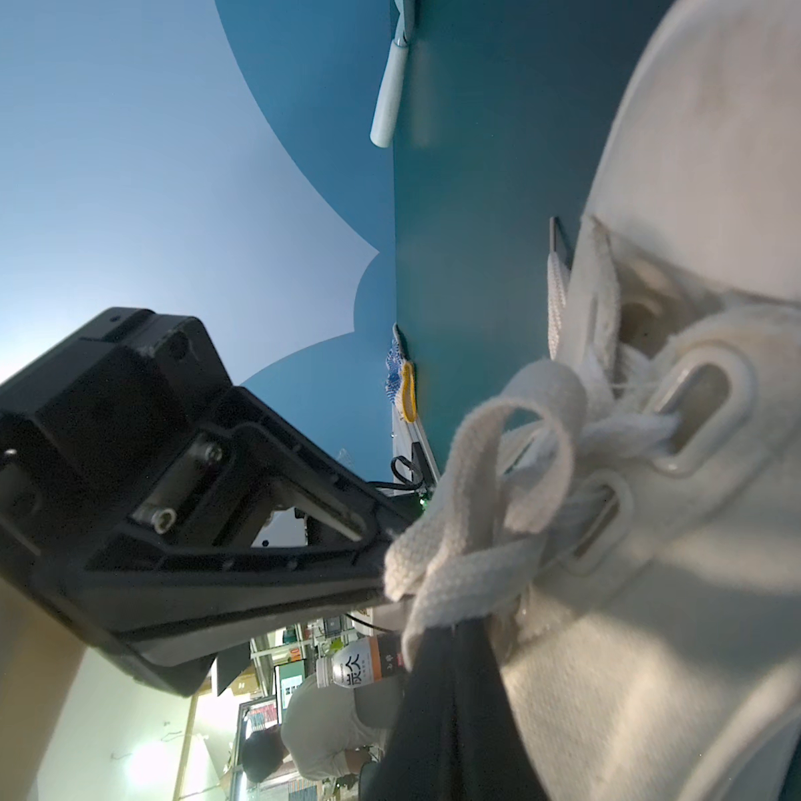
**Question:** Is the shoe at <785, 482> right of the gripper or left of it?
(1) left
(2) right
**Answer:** (2) right

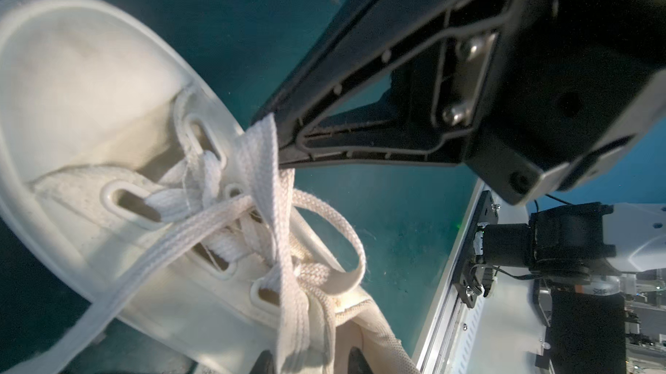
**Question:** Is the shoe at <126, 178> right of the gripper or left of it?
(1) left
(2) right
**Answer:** (1) left

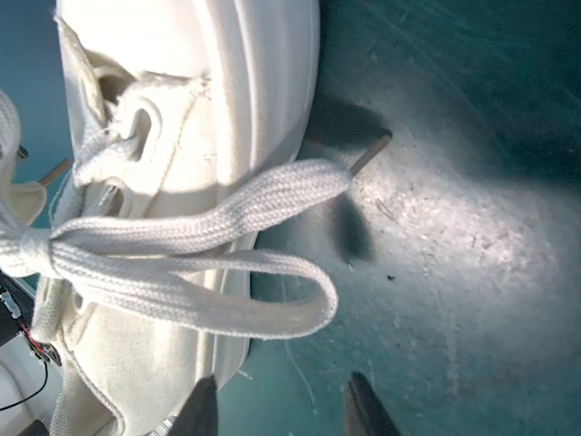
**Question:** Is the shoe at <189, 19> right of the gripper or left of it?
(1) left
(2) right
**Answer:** (1) left

